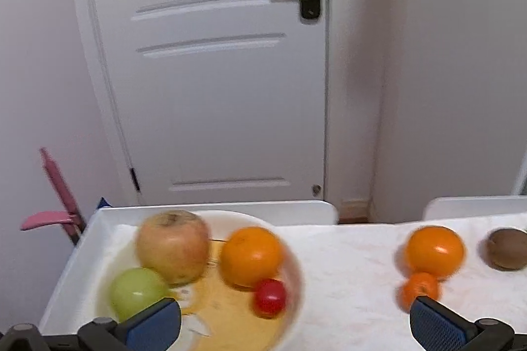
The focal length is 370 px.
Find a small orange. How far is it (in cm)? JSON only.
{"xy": [252, 255], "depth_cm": 31.8}
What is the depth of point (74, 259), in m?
0.323
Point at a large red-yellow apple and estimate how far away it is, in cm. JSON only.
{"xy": [172, 242], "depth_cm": 30.4}
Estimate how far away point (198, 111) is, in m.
1.213
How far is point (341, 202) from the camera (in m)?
1.496
